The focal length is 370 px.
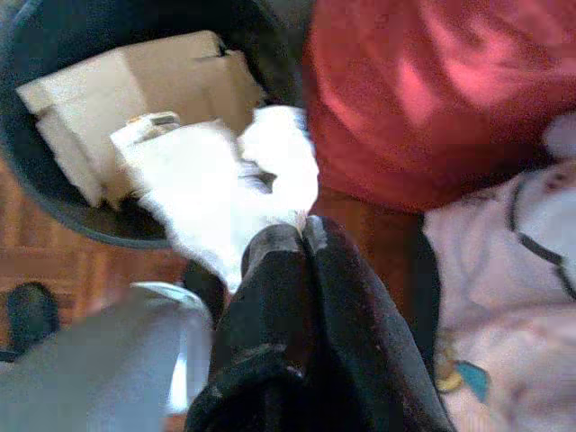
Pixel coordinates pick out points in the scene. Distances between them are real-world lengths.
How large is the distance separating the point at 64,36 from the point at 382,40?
35.1cm

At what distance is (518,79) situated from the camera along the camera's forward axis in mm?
273

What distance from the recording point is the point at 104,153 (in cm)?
45.6

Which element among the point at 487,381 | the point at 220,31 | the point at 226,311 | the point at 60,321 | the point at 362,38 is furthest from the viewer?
the point at 60,321

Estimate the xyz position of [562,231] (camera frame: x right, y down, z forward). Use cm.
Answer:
(23.4, 1.5, 30.1)

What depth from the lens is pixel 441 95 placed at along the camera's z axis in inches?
12.23

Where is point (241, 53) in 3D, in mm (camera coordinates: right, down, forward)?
(-54, -200, 451)

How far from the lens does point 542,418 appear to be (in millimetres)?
297

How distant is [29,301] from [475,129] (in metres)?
0.705

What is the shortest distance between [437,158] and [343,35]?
19.3 centimetres

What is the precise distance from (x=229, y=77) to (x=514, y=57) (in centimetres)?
31.0

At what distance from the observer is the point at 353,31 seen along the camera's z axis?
0.281m

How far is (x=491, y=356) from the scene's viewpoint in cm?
33.2

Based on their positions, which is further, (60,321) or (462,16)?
(60,321)

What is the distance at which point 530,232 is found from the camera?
12.68 inches

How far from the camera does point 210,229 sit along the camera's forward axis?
0.118 metres

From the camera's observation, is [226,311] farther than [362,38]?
No

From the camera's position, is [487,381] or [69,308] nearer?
[487,381]

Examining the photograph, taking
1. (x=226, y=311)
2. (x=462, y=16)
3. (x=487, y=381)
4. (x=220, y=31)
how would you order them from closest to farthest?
(x=226, y=311)
(x=462, y=16)
(x=487, y=381)
(x=220, y=31)

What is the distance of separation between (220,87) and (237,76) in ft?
0.080

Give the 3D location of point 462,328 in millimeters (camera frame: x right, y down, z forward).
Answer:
(181, 117, 366)

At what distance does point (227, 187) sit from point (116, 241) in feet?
0.855

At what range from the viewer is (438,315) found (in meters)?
0.421
